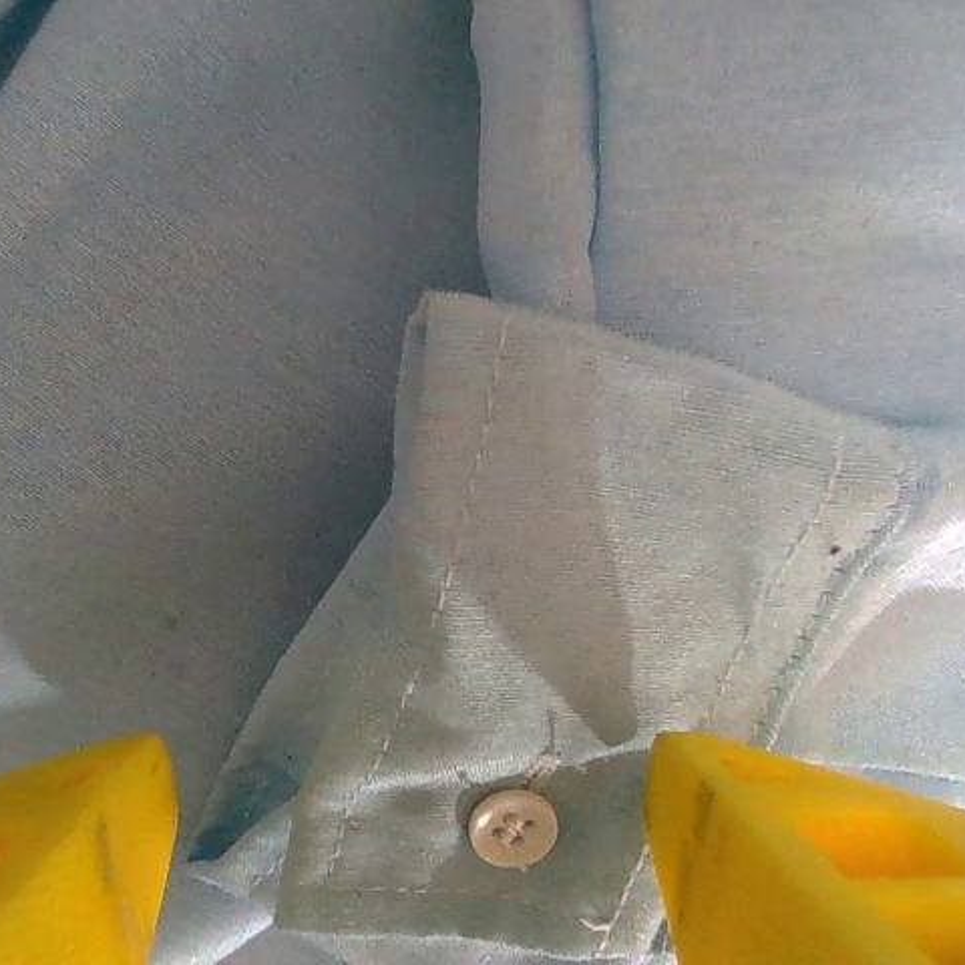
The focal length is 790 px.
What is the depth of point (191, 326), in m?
0.106
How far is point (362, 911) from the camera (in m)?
0.093
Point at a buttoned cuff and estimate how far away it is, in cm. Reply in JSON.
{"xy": [596, 584], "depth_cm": 8.7}
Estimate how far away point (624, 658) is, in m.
0.088
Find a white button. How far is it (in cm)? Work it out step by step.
Position in the image: (513, 827)
Endpoints: (469, 828), (557, 828)
Size in pixels = 557 - 469 = 88 px
Physical size ≈ 1.1 cm
Depth = focal length × physical size / size in pixels = 790 × 1.1 / 88 = 9.9 cm
